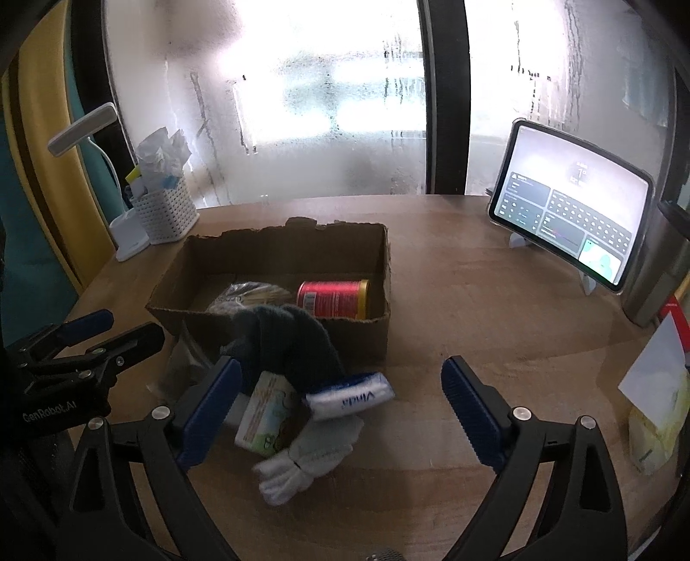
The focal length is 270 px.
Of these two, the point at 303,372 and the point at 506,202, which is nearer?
the point at 303,372

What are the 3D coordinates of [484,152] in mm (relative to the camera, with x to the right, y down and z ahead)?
(267, -246, 407)

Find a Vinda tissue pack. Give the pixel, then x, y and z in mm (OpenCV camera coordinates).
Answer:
(349, 395), at (4, 68, 150)

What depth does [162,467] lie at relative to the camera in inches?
1.70

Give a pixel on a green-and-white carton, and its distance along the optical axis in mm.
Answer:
(270, 417), 165 mm

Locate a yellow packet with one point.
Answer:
(650, 445)

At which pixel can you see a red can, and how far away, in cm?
[334,298], 22.0 cm

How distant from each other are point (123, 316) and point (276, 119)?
44.6 centimetres

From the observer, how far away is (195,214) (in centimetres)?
47.9

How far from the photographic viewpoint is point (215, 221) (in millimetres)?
475

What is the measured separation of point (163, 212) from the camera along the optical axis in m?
0.392

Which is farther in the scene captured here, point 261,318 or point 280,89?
point 280,89

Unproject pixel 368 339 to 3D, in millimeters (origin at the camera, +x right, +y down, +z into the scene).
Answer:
(21, 46, 211)

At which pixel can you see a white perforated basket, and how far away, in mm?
(166, 214), 397 mm

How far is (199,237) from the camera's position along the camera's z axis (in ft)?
0.989

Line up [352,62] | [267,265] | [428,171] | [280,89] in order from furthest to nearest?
[428,171], [280,89], [352,62], [267,265]

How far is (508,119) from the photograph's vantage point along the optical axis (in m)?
0.354

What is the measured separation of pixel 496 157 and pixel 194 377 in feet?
1.889

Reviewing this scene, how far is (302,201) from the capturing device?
0.484 meters

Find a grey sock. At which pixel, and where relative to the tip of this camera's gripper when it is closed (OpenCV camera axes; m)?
(298,341), offset (-0.034, 0.007, 0.066)

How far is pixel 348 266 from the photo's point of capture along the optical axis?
0.307m

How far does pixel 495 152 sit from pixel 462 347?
39.5 centimetres

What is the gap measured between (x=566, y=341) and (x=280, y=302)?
1.042ft
